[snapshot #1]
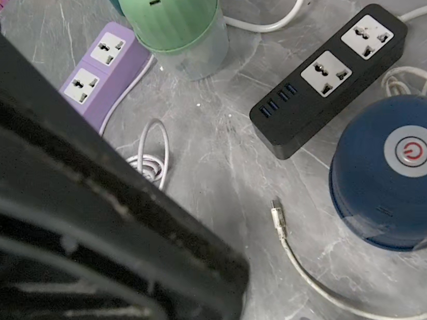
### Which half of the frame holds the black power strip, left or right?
right

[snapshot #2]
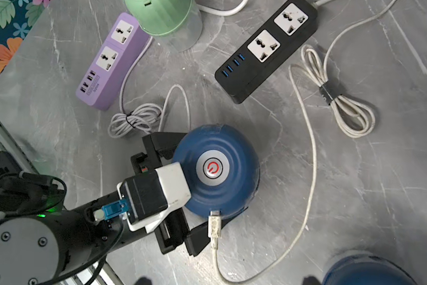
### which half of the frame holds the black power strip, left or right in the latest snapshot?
right

